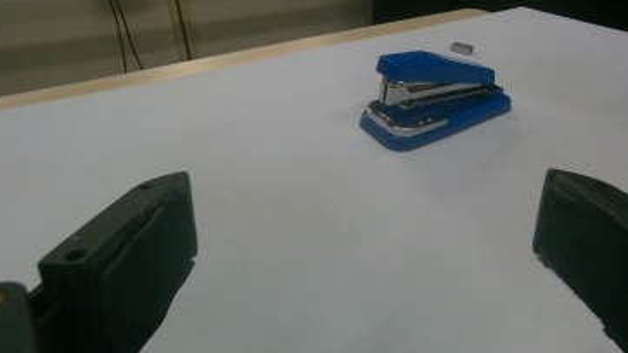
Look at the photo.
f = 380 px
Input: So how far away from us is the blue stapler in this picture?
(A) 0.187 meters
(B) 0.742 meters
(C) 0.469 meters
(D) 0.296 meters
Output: (D) 0.296 meters
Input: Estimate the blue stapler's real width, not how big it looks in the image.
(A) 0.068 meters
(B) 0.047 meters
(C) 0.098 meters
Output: (A) 0.068 meters
